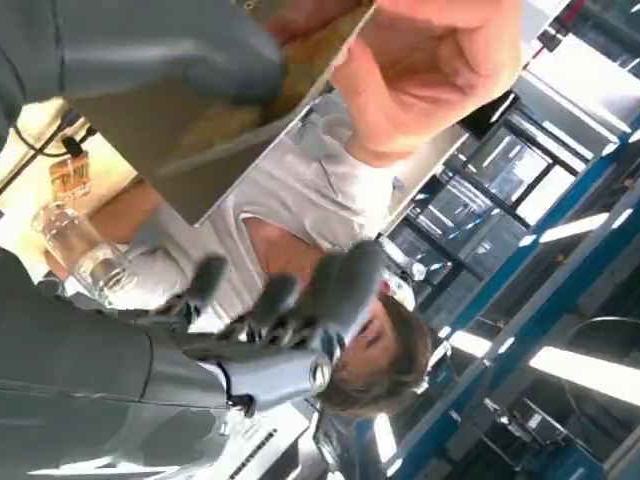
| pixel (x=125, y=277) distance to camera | 21.0 in |
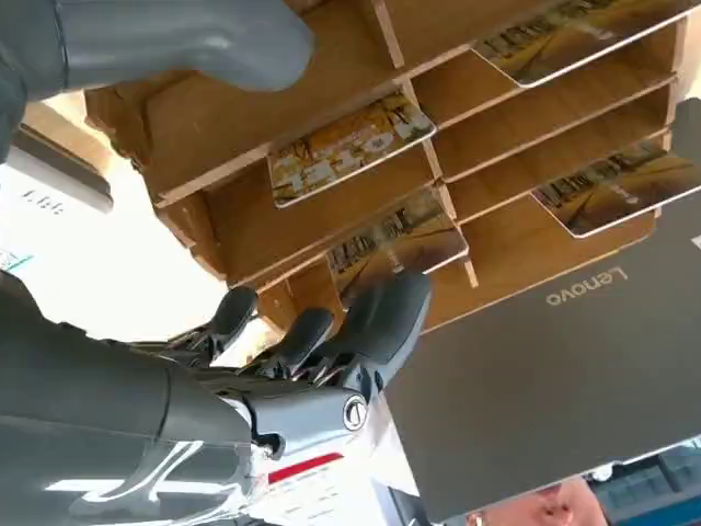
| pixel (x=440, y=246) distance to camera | 7.4 in |
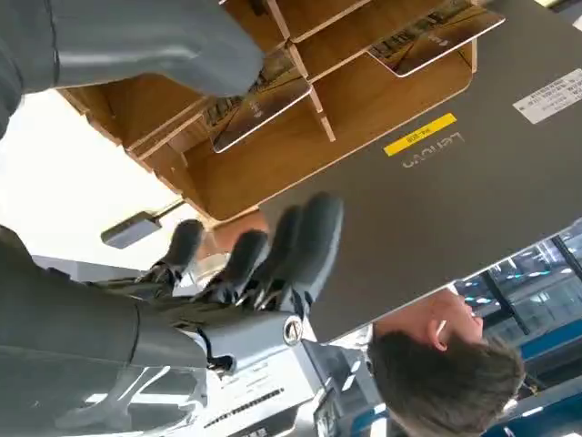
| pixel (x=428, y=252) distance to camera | 13.8 in |
